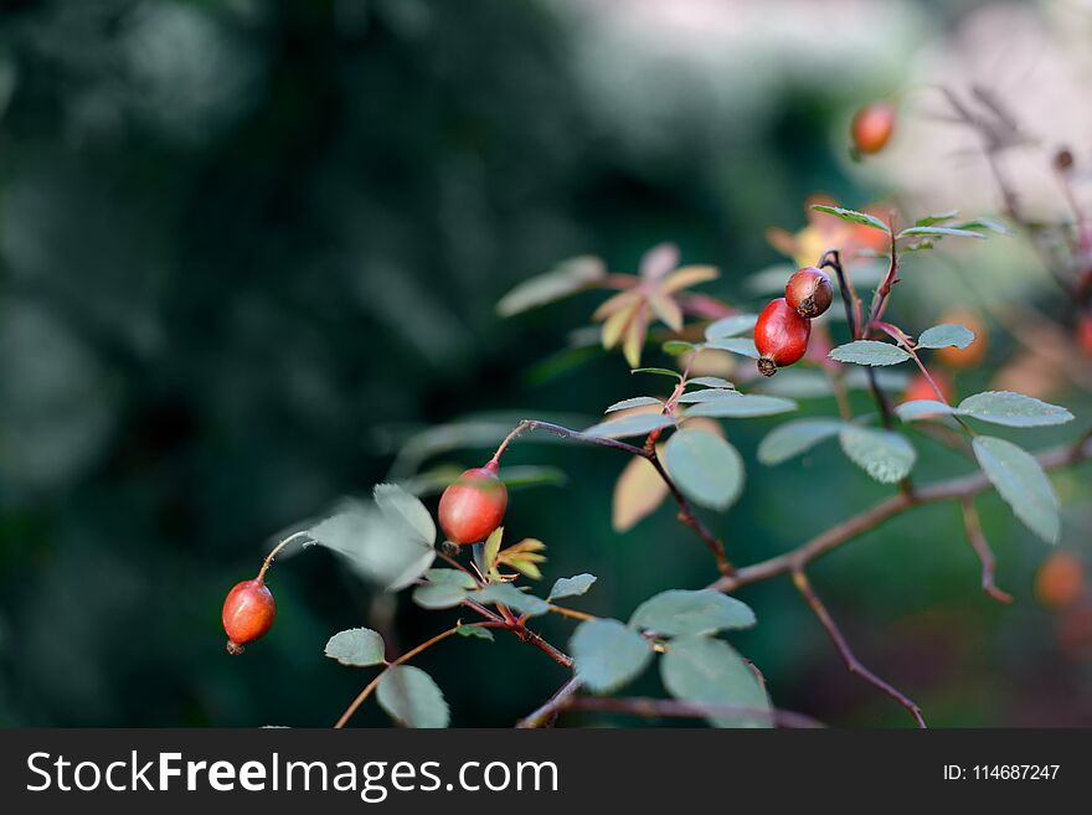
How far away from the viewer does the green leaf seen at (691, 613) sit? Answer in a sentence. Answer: The estimated depth of the green leaf seen at (691, 613) from the camera is 270 millimetres.
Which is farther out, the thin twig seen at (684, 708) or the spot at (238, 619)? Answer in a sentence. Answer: For the thin twig seen at (684, 708) versus the spot at (238, 619), the deeper object is the spot at (238, 619).
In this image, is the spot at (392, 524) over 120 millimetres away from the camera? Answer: Yes
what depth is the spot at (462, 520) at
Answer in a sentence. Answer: The spot at (462, 520) sits 292 millimetres from the camera.
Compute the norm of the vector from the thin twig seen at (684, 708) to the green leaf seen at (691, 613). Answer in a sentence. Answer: The actual distance between the thin twig seen at (684, 708) and the green leaf seen at (691, 613) is close to 22 millimetres.
